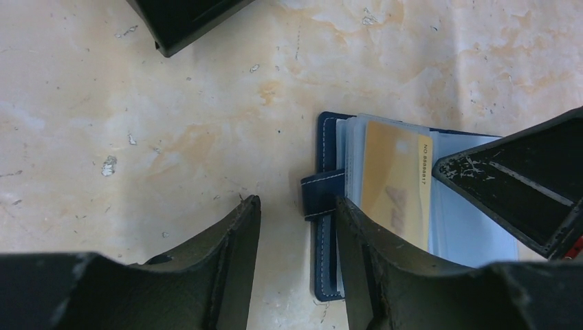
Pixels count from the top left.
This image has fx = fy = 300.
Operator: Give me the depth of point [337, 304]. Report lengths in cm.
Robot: That's 16.6 centimetres.
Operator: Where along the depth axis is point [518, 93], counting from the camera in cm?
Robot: Approximately 24.2 centimetres.
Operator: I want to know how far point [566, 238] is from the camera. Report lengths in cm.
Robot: 12.2 centimetres from the camera.
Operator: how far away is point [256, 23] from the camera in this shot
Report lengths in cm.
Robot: 16.4 centimetres, roughly.
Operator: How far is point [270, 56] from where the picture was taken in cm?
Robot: Depth: 16.5 centimetres.
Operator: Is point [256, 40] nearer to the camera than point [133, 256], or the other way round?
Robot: Should be point [133, 256].
